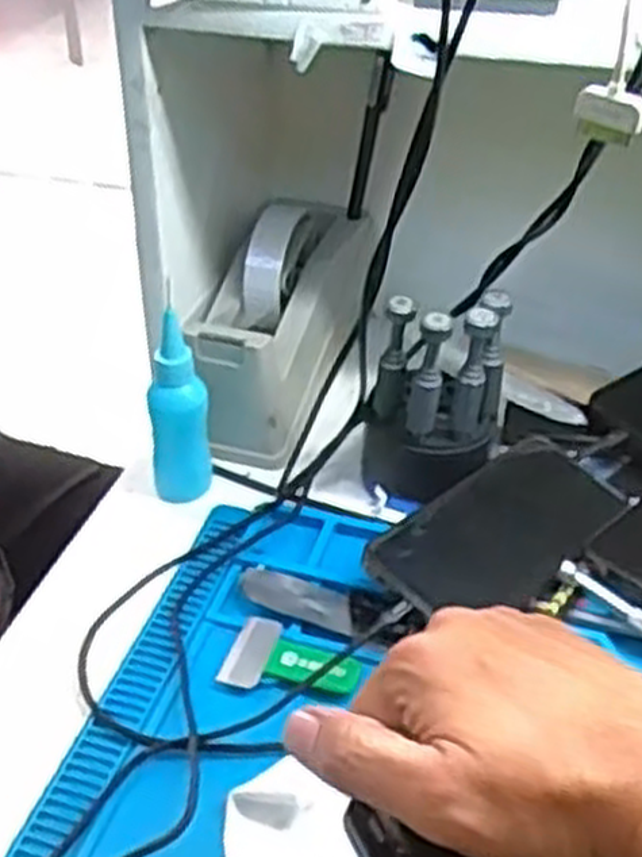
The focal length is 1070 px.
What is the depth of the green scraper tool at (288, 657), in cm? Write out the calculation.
Edges: (235, 636), (352, 692)
True size across the view ~ 6.4 cm
Size in the image = sqrt((352 - 235)**2 + (692 - 636)**2) = 130 px
Distance from the camera = focal length * true size / size in the image = 1070 * 6.4 / 130 = 52.7 cm
